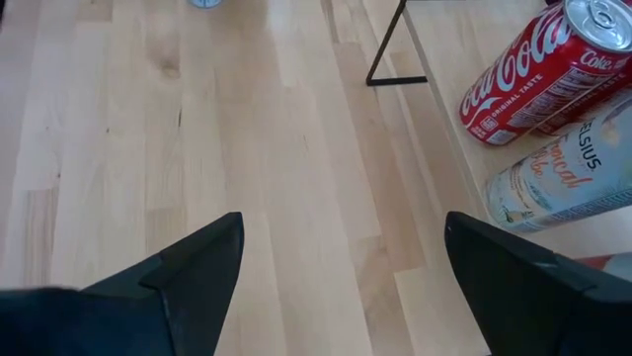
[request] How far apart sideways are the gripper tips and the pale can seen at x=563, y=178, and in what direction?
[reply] 152 millimetres to the right
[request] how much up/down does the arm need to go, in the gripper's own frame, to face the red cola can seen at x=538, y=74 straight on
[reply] 46 millimetres up
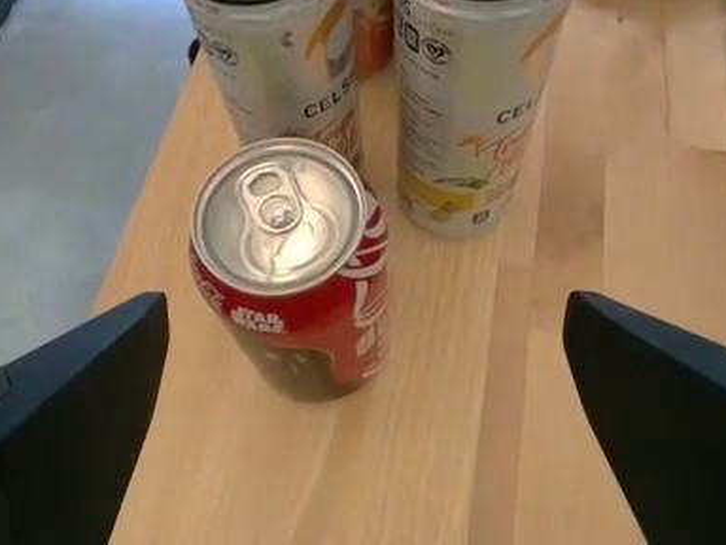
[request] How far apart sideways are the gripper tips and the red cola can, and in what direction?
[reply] 14 millimetres to the left
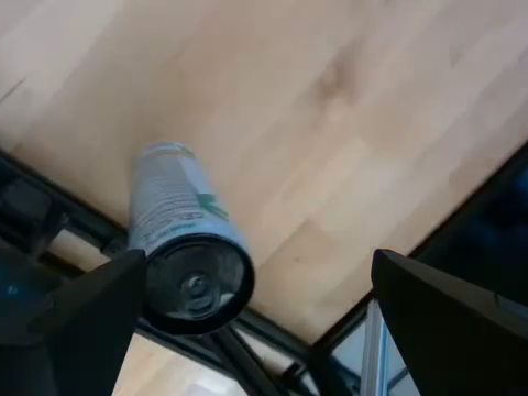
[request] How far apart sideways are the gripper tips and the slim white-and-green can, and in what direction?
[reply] 27 millimetres to the left
